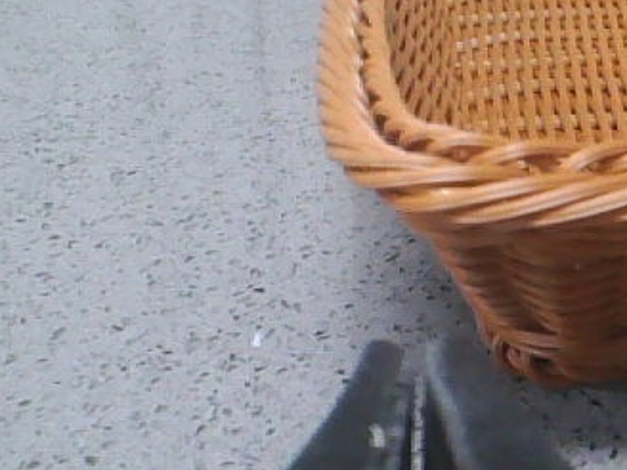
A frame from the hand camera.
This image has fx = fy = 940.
### How much distance lies between the surface at (262,400) and the surface at (557,235), point to point, in cm?
Approximately 8.4 cm

### How much distance lies between the surface at (18,121) and the surface at (488,128), point to point, in cm?
Approximately 15.8 cm

### How much distance lies between the surface at (262,463) and the surface at (180,394), point to point, in cm?
Approximately 2.8 cm

### Which of the surface at (488,128) and the surface at (180,394) is at the front, depth-wise?
The surface at (180,394)

### What distance separates the surface at (262,463) from the camera, in cm?
Approximately 19.2 cm

### From this vantage point, how far off is the surface at (557,235), in cm?
Approximately 14.7 cm

